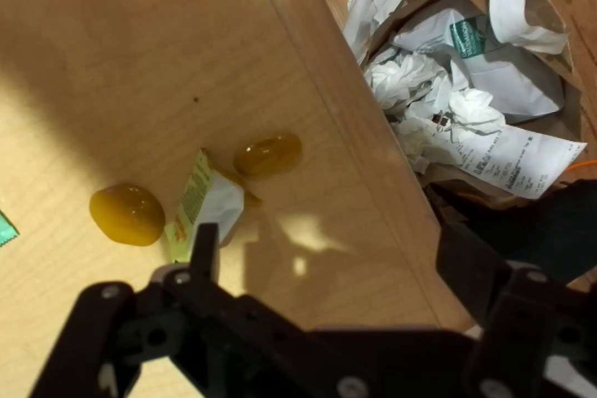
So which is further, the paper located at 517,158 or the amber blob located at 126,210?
My answer is the paper.
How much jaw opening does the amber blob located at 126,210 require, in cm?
Roughly 4.9 cm.
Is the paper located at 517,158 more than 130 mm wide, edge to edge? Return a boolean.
False
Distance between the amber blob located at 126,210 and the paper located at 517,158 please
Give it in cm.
Around 51.0 cm, point to point.
